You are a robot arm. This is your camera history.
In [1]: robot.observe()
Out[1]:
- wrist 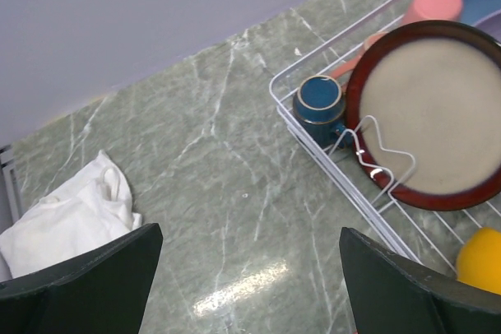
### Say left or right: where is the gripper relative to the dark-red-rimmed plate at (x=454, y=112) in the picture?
Left

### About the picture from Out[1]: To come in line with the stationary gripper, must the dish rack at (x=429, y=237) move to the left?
Yes

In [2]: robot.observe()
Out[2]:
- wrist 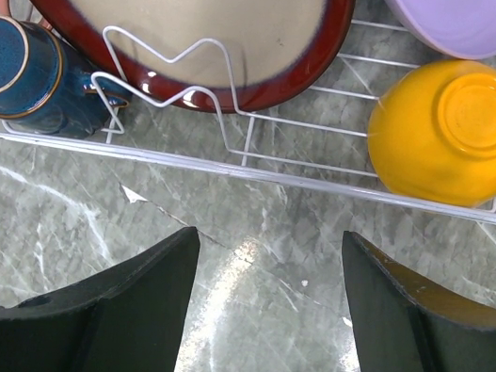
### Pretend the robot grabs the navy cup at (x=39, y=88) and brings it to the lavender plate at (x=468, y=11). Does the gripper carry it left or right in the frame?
Right

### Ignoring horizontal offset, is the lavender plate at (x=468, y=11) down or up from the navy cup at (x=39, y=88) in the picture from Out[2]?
Up

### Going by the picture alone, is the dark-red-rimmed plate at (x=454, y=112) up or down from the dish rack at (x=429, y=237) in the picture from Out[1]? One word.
Up

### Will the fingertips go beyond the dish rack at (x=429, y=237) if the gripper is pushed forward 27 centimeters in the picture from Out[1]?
Yes

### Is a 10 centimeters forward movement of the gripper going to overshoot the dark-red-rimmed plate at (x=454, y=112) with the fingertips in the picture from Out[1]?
No

